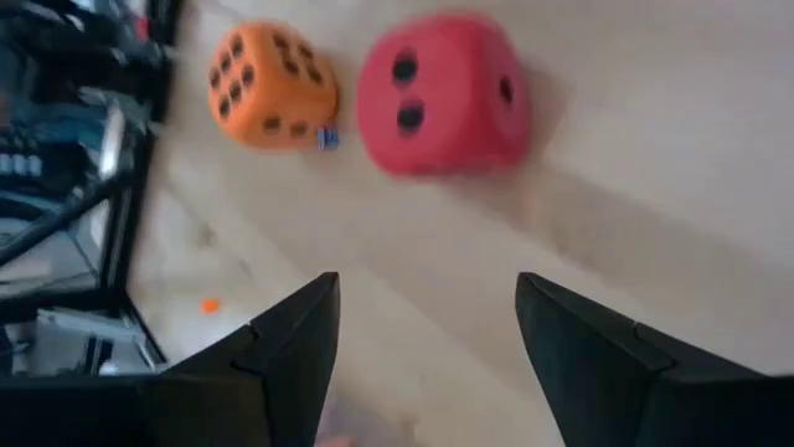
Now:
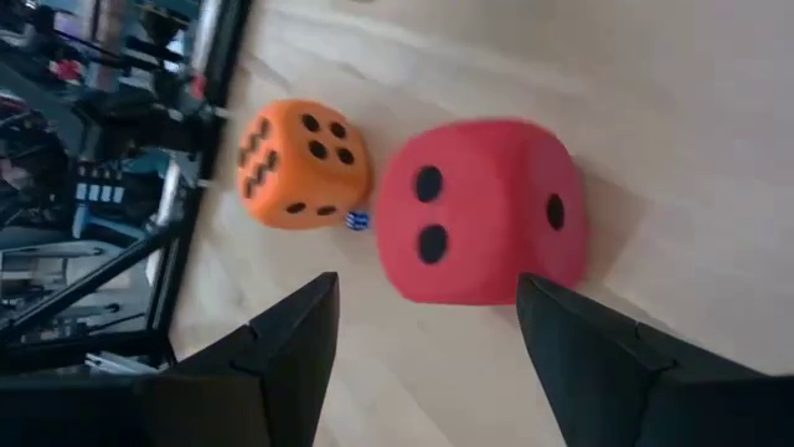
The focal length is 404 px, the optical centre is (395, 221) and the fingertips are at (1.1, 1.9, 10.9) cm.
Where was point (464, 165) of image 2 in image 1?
[435, 49]
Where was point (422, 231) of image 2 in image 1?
[402, 109]
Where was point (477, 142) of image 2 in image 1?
[443, 30]
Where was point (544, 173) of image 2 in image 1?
[496, 56]
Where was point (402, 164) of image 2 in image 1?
[382, 54]
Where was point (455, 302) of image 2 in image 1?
[434, 168]
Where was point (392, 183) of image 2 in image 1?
[371, 74]
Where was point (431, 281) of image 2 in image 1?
[410, 151]
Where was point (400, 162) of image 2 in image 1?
[380, 52]
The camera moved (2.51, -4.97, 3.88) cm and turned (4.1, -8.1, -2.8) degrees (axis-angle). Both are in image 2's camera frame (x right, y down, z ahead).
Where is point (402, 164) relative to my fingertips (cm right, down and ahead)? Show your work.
Match in image 1: (382, 54)
Lens distortion: small
Corrected for the turn = (382, 54) rotated by (-4.1, 8.1, 2.8) degrees = (446, 87)
Disparity in y = 87 - 164 = -77 px
Pixels from centre = 87 - 221 = -134 px
Depth = (focal length * move down - pixels from centre * move ahead) / disparity = (404 * (-4.97) - (-134) * 3.88) / (-77) = (-2007.88 - (-519.92)) / (-77) = -1487.96 / (-77) = 19.3 cm
Right of the camera = (x - centre x) * depth / focal length = (402 - 395) * 19.3 / 404 = 0.3 cm
Down from the camera = (y - centre y) * depth / focal length = (164 - 221) * 19.3 / 404 = -2.7 cm
From the fingertips = (right, down, depth) - fingertips = (0.3, -2.7, 19.3) - (1.1, 1.9, 10.9) = (-0.8, -4.6, 8.4) cm
Would the fingertips close on that exact spot? no
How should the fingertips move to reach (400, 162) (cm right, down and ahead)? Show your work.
Match in image 1: (380, 52)
Lens distortion: small
Corrected for the turn = (380, 52) rotated by (-4.1, 8.1, 2.8) degrees = (444, 85)
Disparity in y = 85 - 162 = -77 px
Pixels from centre = 85 - 221 = -136 px
Depth = (focal length * move down - pixels from centre * move ahead) / disparity = (404 * (-4.97) - (-136) * 3.88) / (-77) = (-2007.88 - (-527.68)) / (-77) = -1480.2 / (-77) = 19.2 cm
Right of the camera = (x - centre x) * depth / focal length = (400 - 395) * 19.2 / 404 = 0.2 cm
Down from the camera = (y - centre y) * depth / focal length = (162 - 221) * 19.2 / 404 = -2.8 cm
From the fingertips = (right, down, depth) - fingertips = (0.2, -2.8, 19.2) - (1.1, 1.9, 10.9) = (-0.9, -4.7, 8.3) cm
Would the fingertips close on that exact spot? no
